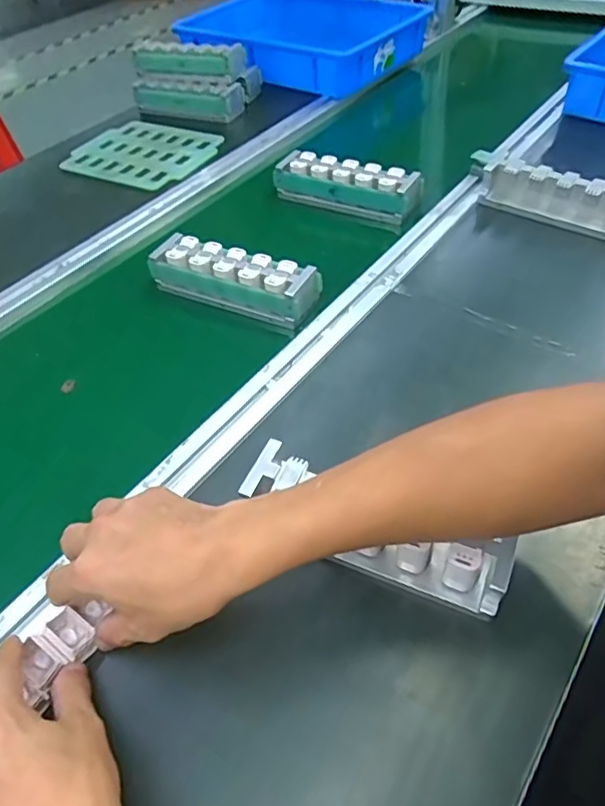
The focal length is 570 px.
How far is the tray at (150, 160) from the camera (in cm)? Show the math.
Opposite edges: (59, 168), (223, 137)
True size ≈ 26.6 cm
Size in pixels = √((223 − 59)² + (168 − 137)²) = 167 px
Depth = focal length × true size ÷ size in pixels = 570 × 26.6 ÷ 167 = 90.8 cm
